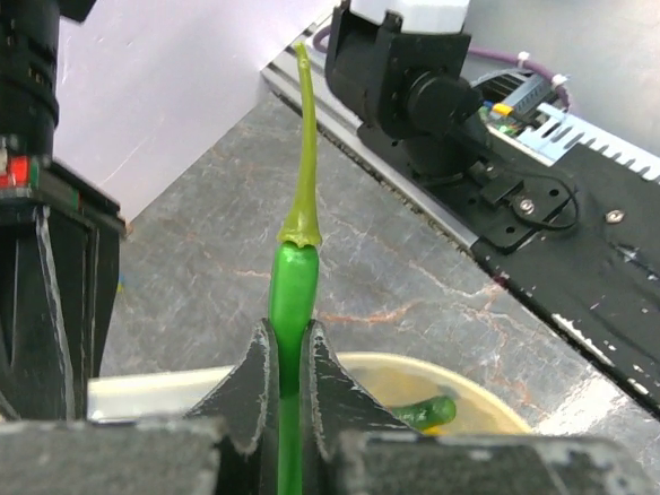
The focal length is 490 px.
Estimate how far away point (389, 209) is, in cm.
41.9
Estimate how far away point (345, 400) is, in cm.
8.7
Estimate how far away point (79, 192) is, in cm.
17.8
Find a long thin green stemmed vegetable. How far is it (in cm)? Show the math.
Location: (294, 281)
Edges: (271, 291), (316, 294)
Apparent size = √((316 - 271)² + (294 - 291)²) = 45 px
True size ≈ 1.2 cm
Distance = focal length × true size / apparent size = 490 × 1.2 / 45 = 13.1 cm
